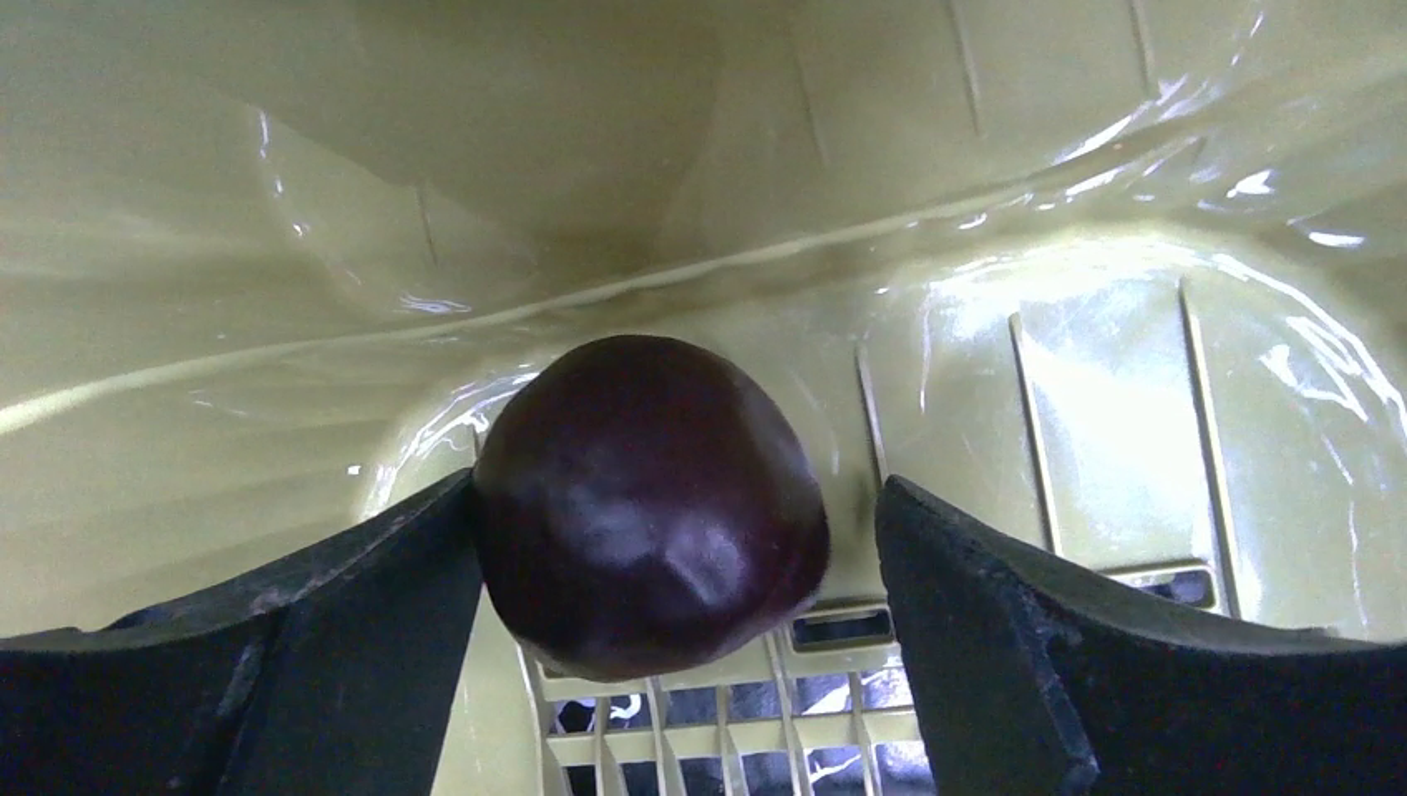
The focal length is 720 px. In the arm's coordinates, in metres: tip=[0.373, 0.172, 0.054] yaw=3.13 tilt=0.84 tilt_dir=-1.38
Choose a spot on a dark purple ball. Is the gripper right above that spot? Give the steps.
Dark purple ball: at (631, 481)
Going straight down, the gripper lands at: (681, 495)
Error right in the image: about 0.001 m
Error up in the image: about 0.009 m
Image right, in the arm's axes = (cos(yaw), sin(yaw)) = (cos(3.13), sin(3.13)) = (-1.000, 0.012)
Image up, in the arm's axes = (-sin(yaw), cos(yaw)) = (-0.012, -1.000)
Move = error right * image right + error up * image up = 0.001 * (-1.000, 0.012) + 0.009 * (-0.012, -1.000) = (-0.001, -0.009) m
Goal = tip + move = (0.373, 0.172) + (-0.001, -0.009) = (0.372, 0.163) m
Length of the move = sqrt((-0.001)^2 + (-0.009)^2) = 0.009 m
Lined up (within 0.02 m)? 0.009 < 0.02, so yes
